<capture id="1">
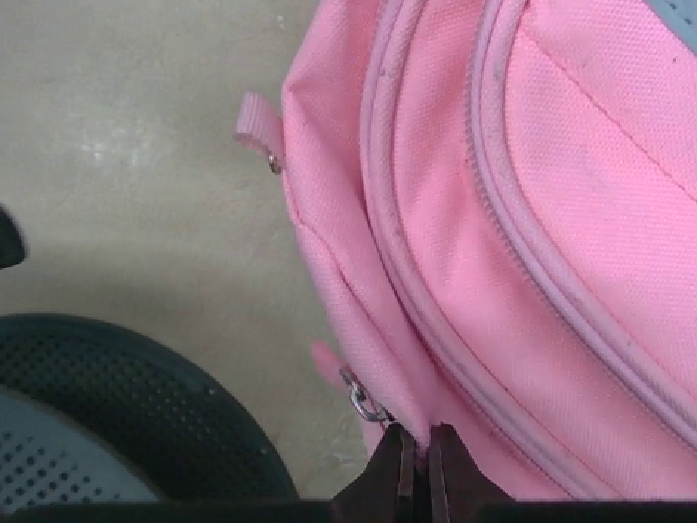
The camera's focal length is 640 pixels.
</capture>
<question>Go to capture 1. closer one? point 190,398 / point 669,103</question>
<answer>Point 669,103.</answer>
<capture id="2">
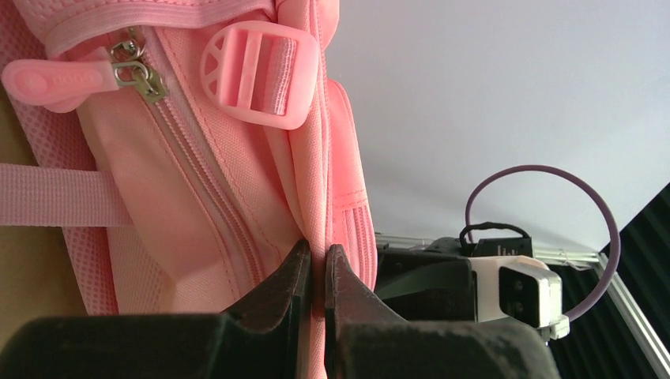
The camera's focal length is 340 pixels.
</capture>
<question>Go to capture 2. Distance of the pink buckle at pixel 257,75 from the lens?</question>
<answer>About 12.8 cm.</answer>
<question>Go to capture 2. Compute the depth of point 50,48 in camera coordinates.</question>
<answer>About 12.3 cm.</answer>
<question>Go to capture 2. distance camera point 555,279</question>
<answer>About 26.3 cm.</answer>
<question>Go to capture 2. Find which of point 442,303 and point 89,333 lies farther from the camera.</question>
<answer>Point 442,303.</answer>
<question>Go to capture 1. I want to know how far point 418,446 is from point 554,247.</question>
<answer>About 5.6 cm.</answer>
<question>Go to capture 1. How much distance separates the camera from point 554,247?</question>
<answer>About 14.4 cm.</answer>
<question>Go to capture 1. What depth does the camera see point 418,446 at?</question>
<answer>About 12.1 cm.</answer>
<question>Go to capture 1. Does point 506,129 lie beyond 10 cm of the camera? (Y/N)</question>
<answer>Y.</answer>
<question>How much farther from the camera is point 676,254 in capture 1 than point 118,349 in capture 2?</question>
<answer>11.5 cm.</answer>
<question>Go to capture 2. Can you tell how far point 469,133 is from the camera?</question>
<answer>About 71.7 cm.</answer>
